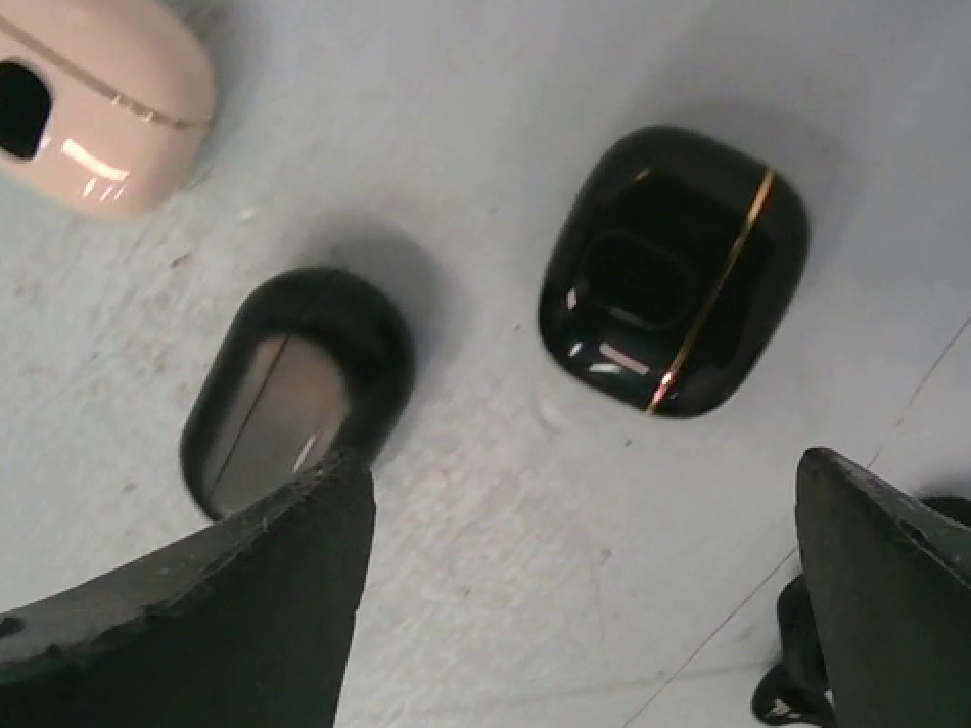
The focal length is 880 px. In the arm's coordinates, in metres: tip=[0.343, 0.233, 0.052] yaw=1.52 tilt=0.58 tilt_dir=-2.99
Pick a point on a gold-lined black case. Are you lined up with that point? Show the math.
Gold-lined black case: at (673, 268)
Where the gripper would land: (599, 409)
Error right in the picture ~ 0.015 m
Error up in the picture ~ 0.030 m
Picture right, in the arm's axes = (cos(yaw), sin(yaw)) = (cos(1.52), sin(1.52)) = (0.051, 0.999)
Picture up, in the arm's axes = (-sin(yaw), cos(yaw)) = (-0.999, 0.051)
Move = error right * picture right + error up * picture up = 0.015 * (0.051, 0.999) + 0.030 * (-0.999, 0.051) = (-0.029, 0.017) m
New position = tip + move = (0.343, 0.233) + (-0.029, 0.017) = (0.314, 0.250) m
Length of the move = sqrt((-0.029)**2 + 0.017**2) = 0.034 m
Lined up (within 0.02 m)? 0.034 >= 0.02, so no
